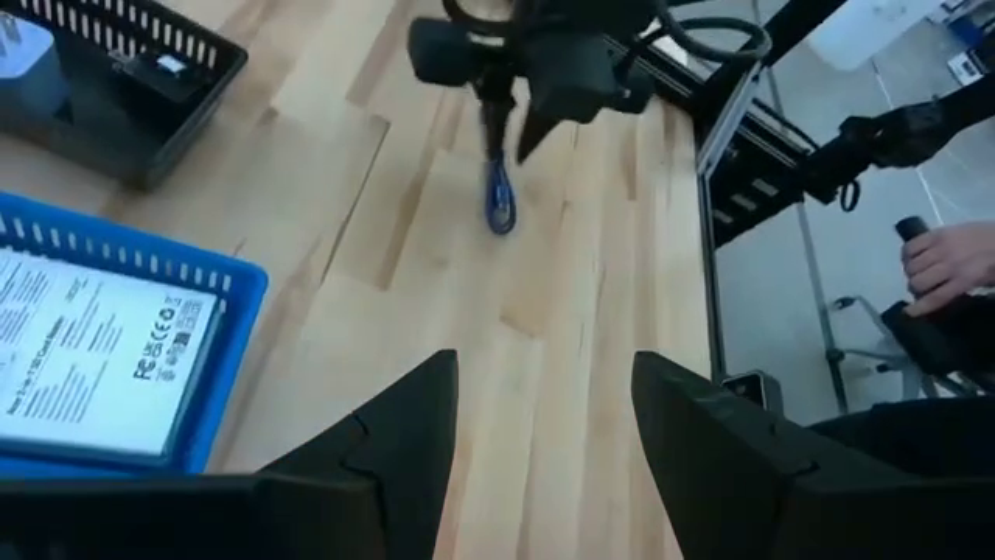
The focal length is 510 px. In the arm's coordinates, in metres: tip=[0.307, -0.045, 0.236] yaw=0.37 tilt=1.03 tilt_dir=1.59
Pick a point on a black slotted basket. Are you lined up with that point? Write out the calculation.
Black slotted basket: pixel (95, 24)
Spot straight below the gripper: (316, 522)
Error right in the picture ≈ -0.206 m
Error up in the picture ≈ 0.279 m
Picture right, in the arm's axes = (cos(yaw), sin(yaw)) = (cos(0.37), sin(0.37)) = (0.932, 0.362)
Picture up, in the arm's axes = (-sin(yaw), cos(yaw)) = (-0.362, 0.932)
Move = error right × picture right + error up × picture up = -0.206 × (0.932, 0.362) + 0.279 × (-0.362, 0.932) = (-0.293, 0.185) m
Goal = tip + move = (0.307, -0.045) + (-0.293, 0.185) = (0.014, 0.140) m
Length of the move = √((-0.293)² + 0.185²) = 0.347 m
Lined up (within 0.02 m)? 0.347 ≥ 0.02, so no
